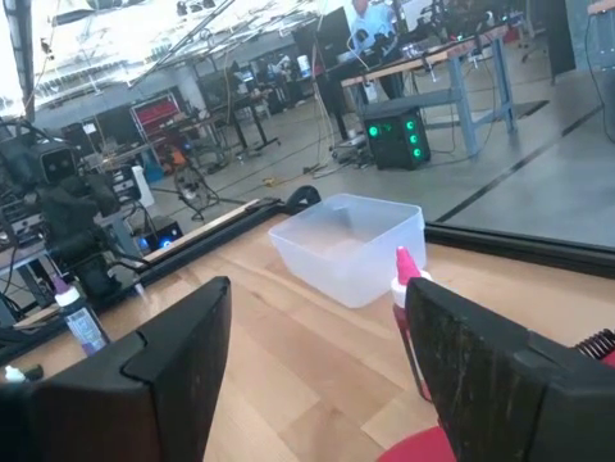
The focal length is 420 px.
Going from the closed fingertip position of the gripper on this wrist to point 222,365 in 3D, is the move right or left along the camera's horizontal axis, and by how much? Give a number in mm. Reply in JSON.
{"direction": "left", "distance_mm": 24}

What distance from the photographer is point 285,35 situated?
458.6cm

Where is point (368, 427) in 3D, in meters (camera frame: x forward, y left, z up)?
(0.305, -0.044, -0.143)

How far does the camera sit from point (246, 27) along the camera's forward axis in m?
4.497

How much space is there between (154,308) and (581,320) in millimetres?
542

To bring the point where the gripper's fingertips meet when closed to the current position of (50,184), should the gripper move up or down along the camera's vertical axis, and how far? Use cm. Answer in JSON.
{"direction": "up", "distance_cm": 8.2}

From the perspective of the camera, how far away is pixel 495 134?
3.754 metres

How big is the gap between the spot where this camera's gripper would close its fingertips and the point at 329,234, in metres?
0.492

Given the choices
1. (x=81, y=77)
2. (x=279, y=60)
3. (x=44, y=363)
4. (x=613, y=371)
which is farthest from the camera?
(x=279, y=60)

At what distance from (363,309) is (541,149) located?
10.483 ft

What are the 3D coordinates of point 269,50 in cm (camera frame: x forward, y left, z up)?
(459.7, 42.6, 201.1)

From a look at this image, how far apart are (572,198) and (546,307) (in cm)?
233.5

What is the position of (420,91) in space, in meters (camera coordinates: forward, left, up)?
(3.655, -0.983, 1.212)

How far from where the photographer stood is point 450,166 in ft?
11.244

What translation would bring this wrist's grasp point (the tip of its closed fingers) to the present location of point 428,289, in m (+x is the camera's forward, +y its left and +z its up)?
(-0.011, -0.023, 0.004)

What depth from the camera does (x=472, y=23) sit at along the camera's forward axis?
3443 mm

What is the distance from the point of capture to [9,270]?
5.154 ft

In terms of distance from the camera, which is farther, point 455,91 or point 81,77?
point 81,77

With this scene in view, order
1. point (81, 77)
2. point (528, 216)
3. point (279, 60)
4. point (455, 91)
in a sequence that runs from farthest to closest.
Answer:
point (279, 60)
point (81, 77)
point (455, 91)
point (528, 216)

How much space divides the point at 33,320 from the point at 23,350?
8.5cm

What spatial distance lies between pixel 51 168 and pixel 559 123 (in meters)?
3.875

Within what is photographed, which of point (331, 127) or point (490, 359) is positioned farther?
point (331, 127)

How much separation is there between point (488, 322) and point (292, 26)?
5.043m

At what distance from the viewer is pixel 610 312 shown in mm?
330

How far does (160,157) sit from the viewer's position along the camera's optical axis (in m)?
4.468

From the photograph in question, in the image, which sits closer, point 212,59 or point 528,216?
point 528,216

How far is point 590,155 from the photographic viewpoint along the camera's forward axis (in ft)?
8.998
